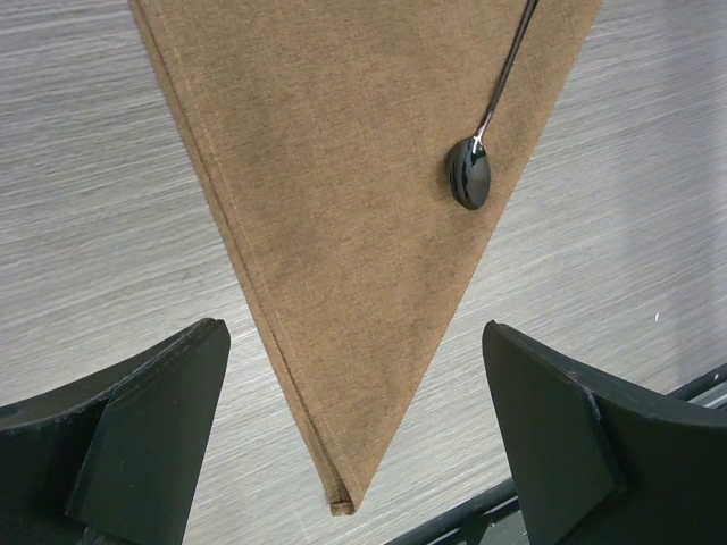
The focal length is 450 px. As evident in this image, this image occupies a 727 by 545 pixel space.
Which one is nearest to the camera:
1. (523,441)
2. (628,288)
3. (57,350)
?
(523,441)

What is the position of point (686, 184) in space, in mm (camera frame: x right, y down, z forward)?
(300, -84, 411)

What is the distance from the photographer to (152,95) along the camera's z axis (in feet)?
0.821

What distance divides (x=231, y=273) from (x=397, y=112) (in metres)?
0.153

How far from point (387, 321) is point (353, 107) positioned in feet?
0.495

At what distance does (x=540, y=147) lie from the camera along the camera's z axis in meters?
0.347

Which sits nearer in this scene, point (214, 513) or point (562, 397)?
point (562, 397)

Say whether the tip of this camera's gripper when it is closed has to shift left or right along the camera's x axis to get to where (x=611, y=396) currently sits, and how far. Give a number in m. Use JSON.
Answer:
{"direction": "right", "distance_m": 0.049}

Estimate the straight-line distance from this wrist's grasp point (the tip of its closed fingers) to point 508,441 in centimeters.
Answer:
5.8

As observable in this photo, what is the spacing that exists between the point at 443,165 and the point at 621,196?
182mm

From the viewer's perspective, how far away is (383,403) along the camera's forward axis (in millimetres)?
342

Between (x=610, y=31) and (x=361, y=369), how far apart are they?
1.071 feet

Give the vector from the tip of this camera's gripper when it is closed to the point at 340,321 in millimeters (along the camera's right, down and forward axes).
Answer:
(-14, 15, 169)

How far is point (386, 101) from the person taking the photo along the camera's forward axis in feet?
0.967

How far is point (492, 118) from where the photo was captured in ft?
1.066

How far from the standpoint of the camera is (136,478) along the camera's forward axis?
88 millimetres

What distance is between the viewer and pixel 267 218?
0.285 metres

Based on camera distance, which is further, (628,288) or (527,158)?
(628,288)

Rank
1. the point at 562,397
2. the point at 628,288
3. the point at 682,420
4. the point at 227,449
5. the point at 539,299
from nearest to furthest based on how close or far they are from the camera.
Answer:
the point at 682,420
the point at 562,397
the point at 227,449
the point at 539,299
the point at 628,288

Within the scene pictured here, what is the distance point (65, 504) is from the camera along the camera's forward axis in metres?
0.067

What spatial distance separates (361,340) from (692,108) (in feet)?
1.178

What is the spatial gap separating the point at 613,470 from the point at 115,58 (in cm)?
28.6

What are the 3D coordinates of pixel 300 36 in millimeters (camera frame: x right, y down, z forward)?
(-39, -144, 268)

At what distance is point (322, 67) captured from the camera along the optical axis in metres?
0.276

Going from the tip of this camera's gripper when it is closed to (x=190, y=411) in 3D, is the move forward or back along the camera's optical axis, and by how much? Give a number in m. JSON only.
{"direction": "back", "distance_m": 0.034}

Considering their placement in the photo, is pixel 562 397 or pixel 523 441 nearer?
pixel 562 397

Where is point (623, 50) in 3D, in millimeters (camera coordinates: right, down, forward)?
(207, -180, 354)
